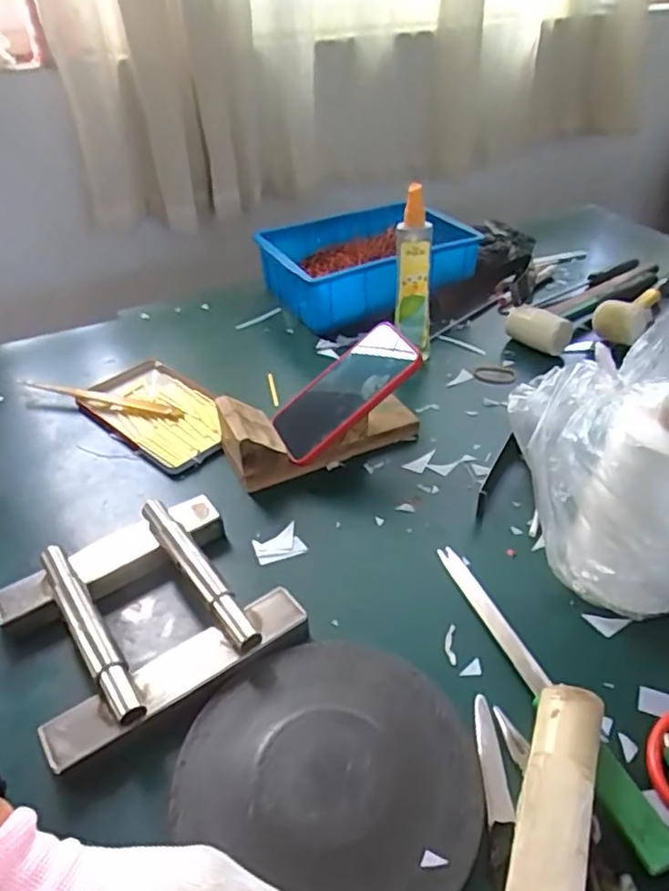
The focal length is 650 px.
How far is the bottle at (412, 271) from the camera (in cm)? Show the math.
Edges: (415, 182), (412, 343)
Actual span ≈ 19.6 cm
Apparent span = sqrt((415 - 412)^2 + (343 - 182)^2) = 161 px
Distance = focal length * actual span / apparent span = 650 * 19.6 / 161 = 79.1 cm
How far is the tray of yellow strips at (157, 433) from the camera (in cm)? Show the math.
Edges: (112, 377), (215, 453)
Actual span ≈ 14.9 cm
Apparent span = sqrt((215 - 112)^2 + (453 - 377)^2) = 128 px
Distance = focal length * actual span / apparent span = 650 * 14.9 / 128 = 75.7 cm
